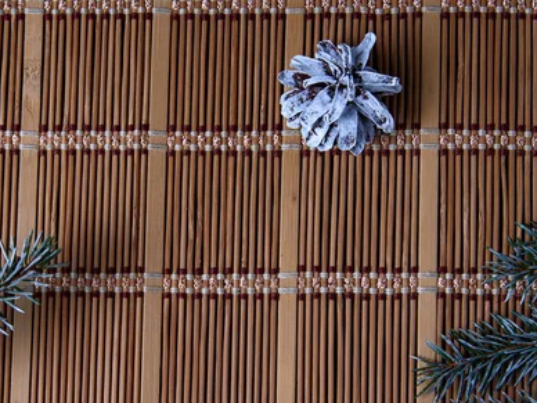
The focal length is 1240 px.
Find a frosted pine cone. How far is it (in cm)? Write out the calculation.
Pixel: (338, 97)
Endpoints: (281, 72), (393, 121)
Apparent size = sqrt((393 - 281)^2 + (121 - 72)^2) = 122 px
True size: about 5.0 cm
Distance from the camera = focal length * true size / apparent size = 1240 * 5.0 / 122 = 50.8 cm
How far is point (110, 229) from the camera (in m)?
0.524
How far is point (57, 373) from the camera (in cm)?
51.9
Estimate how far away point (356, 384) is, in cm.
51.5
